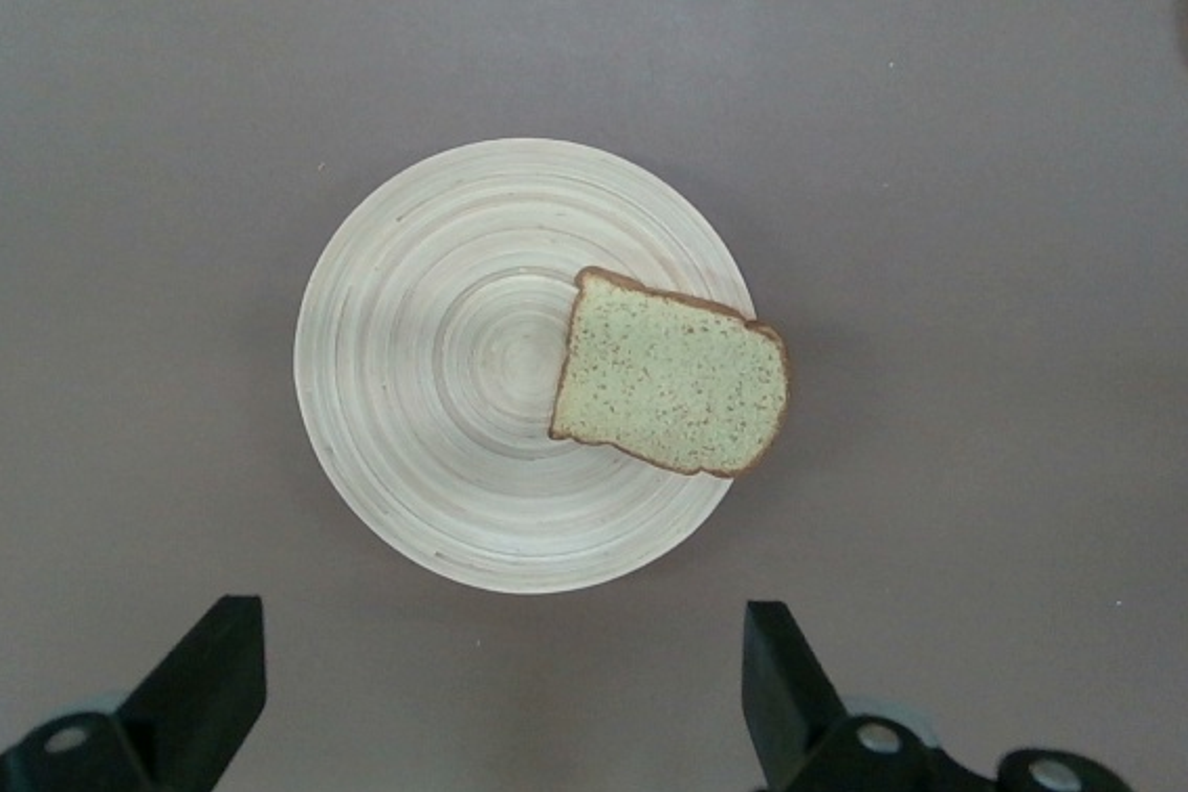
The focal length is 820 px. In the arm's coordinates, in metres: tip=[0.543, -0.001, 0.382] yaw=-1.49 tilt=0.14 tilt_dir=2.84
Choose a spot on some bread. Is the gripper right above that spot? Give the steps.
Bread: pixel (675, 382)
Where the gripper would land: (573, 279)
Offset right in the image: about 0.063 m
Offset up in the image: about -0.060 m
Image right, in the arm's axes = (cos(yaw), sin(yaw)) = (cos(-1.49), sin(-1.49)) = (0.081, -0.997)
Image up, in the arm's axes = (-sin(yaw), cos(yaw)) = (0.997, 0.081)
Move = offset right * image right + offset up * image up = 0.063 * (0.081, -0.997) + (-0.060) * (0.997, 0.081) = (-0.055, -0.068) m
New position = tip + move = (0.543, -0.001) + (-0.055, -0.068) = (0.488, -0.069) m
Length of the move = sqrt((-0.055)^2 + (-0.068)^2) = 0.087 m
Lined up (within 0.02 m)? 0.087 >= 0.02, so no
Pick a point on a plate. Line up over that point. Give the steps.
Plate: pixel (438, 290)
Where the gripper would land: (573, 279)
Offset right in the image: about -0.089 m
Offset up in the image: about -0.007 m
Image right, in the arm's axes = (cos(yaw), sin(yaw)) = (cos(-1.49), sin(-1.49)) = (0.081, -0.997)
Image up, in the arm's axes = (-sin(yaw), cos(yaw)) = (0.997, 0.081)
Move = offset right * image right + offset up * image up = -0.089 * (0.081, -0.997) + (-0.007) * (0.997, 0.081) = (-0.014, 0.088) m
New position = tip + move = (0.543, -0.001) + (-0.014, 0.088) = (0.529, 0.087) m
Length of the move = sqrt((-0.014)^2 + 0.088^2) = 0.089 m
Lined up before moving (within 0.02 m)? 0.089 >= 0.02, so no
